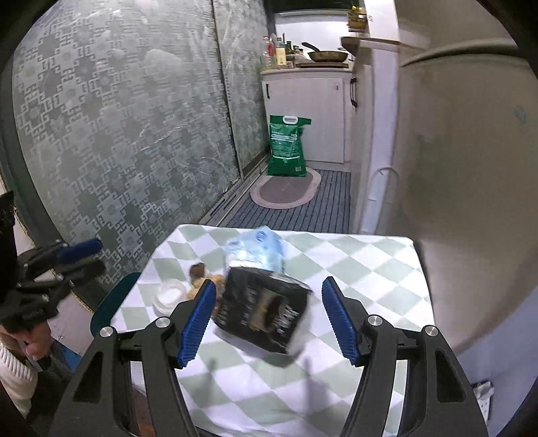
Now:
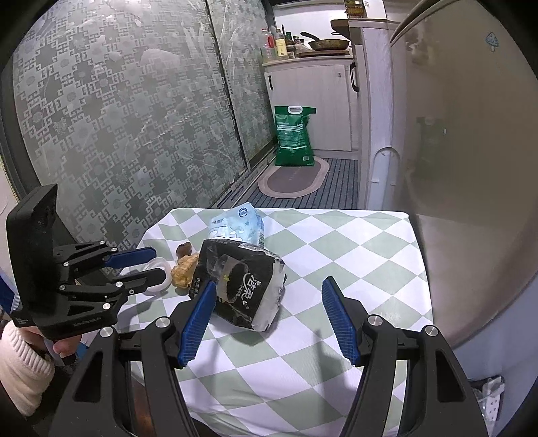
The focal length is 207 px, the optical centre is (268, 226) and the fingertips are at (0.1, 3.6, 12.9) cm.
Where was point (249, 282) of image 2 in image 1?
[284, 312]
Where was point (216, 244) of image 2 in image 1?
[246, 274]
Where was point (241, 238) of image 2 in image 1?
[261, 262]
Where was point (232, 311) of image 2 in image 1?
[267, 339]
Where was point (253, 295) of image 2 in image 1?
[290, 325]
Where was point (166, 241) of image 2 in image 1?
[178, 261]
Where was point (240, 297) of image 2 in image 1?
[276, 326]
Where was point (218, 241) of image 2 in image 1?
[247, 270]
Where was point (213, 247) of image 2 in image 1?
[242, 276]
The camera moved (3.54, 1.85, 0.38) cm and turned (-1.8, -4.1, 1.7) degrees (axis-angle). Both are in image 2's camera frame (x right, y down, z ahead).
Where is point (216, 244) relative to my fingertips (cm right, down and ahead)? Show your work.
Same point in image 1: (246, 274)
Lens distortion: small
With the camera's turn undone = (246, 274) rotated by (1.8, 4.1, -1.7) degrees = (262, 267)
Parallax in x = 262 - 216 = 46 px
Pixels from centre = 262 - 268 = -6 px
Depth = (focal length * move right - pixels from centre * move ahead) / parallax = (207 * 3.54 - (-6) * 0.38) / 46 = (732.78 - (-2.28)) / 46 = 735.06 / 46 = 16.0 cm
Right of the camera = (x - centre x) * depth / focal length = (216 - 268) * 16.0 / 207 = -4.0 cm
Down from the camera = (y - centre y) * depth / focal length = (244 - 226) * 16.0 / 207 = 1.4 cm
From the fingertips = (right, down, depth) - fingertips = (-4.0, 1.4, 16.0) - (0.1, 3.6, 12.9) = (-4.1, -2.2, 3.1) cm
Between the fingers? no
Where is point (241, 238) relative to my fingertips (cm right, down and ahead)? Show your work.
Same point in image 1: (261, 262)
Lens distortion: small
With the camera's turn undone = (261, 262) rotated by (1.8, 4.1, -1.7) degrees = (277, 255)
Parallax in x = 277 - 241 = 36 px
Pixels from centre = 277 - 268 = 9 px
Depth = (focal length * move right - pixels from centre * move ahead) / parallax = (207 * 3.54 - 9 * 0.38) / 36 = (732.78 - 3.42) / 36 = 729.36 / 36 = 20.3 cm
Right of the camera = (x - centre x) * depth / focal length = (241 - 268) * 20.3 / 207 = -2.6 cm
Down from the camera = (y - centre y) * depth / focal length = (238 - 226) * 20.3 / 207 = 1.2 cm
From the fingertips = (right, down, depth) - fingertips = (-2.6, 1.2, 20.3) - (0.1, 3.6, 12.9) = (-2.7, -2.4, 7.4) cm
Between the fingers? no
